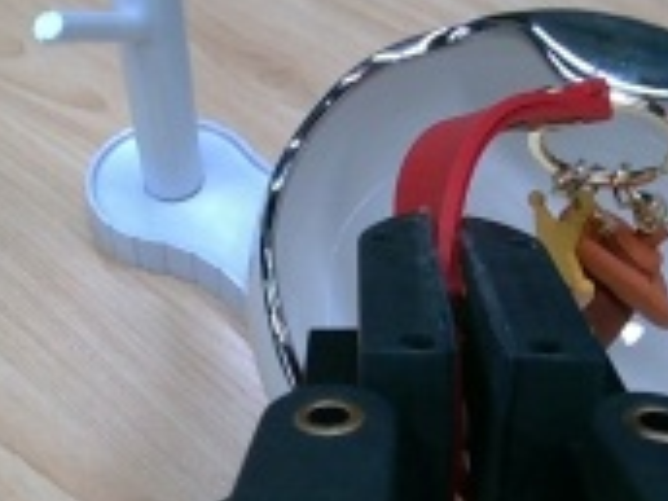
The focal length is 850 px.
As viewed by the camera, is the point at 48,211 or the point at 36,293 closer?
the point at 36,293

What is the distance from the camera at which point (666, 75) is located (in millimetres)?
171

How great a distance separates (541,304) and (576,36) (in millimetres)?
108

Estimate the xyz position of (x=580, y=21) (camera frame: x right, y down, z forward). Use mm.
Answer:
(53, -49, 179)

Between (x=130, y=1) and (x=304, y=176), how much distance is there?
73 mm

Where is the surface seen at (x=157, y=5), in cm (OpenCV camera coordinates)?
(-4.6, -6.5, 22.7)

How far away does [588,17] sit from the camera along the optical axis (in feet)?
0.592

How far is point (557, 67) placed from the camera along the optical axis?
0.581ft

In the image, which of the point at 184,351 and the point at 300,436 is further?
the point at 184,351

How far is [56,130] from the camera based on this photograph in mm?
321

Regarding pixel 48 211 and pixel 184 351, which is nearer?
pixel 184 351

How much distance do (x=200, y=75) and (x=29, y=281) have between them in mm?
112

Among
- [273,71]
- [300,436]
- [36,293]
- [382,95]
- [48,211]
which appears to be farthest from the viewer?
[273,71]

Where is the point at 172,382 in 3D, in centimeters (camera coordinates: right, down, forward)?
(-4.8, 4.0, 25.7)

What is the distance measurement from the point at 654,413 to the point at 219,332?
20.7 centimetres

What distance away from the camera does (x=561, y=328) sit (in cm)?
8.2

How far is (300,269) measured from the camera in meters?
0.193

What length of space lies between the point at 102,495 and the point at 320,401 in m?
0.181

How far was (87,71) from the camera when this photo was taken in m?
0.341

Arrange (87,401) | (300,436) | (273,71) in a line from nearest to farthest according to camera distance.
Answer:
(300,436) < (87,401) < (273,71)

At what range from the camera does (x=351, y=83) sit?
0.619 feet

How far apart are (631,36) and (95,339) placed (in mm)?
179

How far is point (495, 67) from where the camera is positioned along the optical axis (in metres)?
0.194
